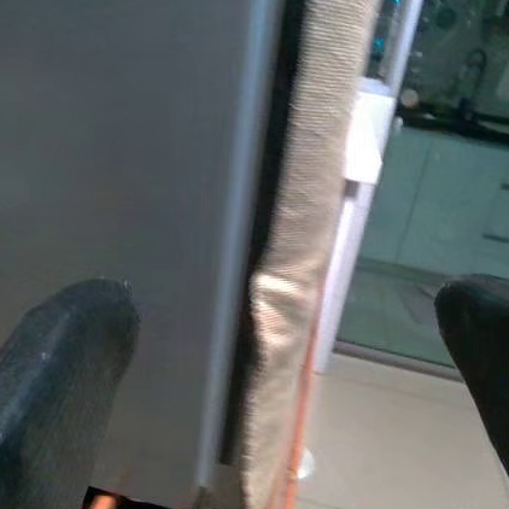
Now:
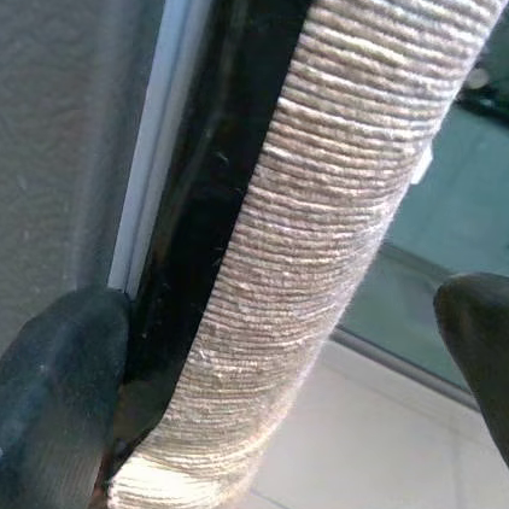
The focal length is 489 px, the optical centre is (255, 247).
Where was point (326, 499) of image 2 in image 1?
[376, 499]
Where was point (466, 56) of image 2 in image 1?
moved
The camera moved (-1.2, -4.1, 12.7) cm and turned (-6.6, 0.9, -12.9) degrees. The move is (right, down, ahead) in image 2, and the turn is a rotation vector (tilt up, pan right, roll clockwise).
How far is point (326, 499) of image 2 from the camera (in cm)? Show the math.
In image 1: (376, 499)
Lens distortion: small
Without the rotation = (376, 499) rotated by (6.6, -0.9, 12.9) degrees = (312, 449)
Shift in y = 449 - 499 = -50 px
Pixels from centre = 449 - 247 = 202 px
Depth = (focal length * move down - pixels from centre * move ahead) / shift = (489 * (-4.1) - 202 * 12.7) / (-50) = (-2004.9 - 2565.4) / (-50) = -4570.3 / (-50) = 91.4 cm
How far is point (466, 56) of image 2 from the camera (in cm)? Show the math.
In image 1: it moved, so can't triangulate
Estimated depth ~ 5.9 cm
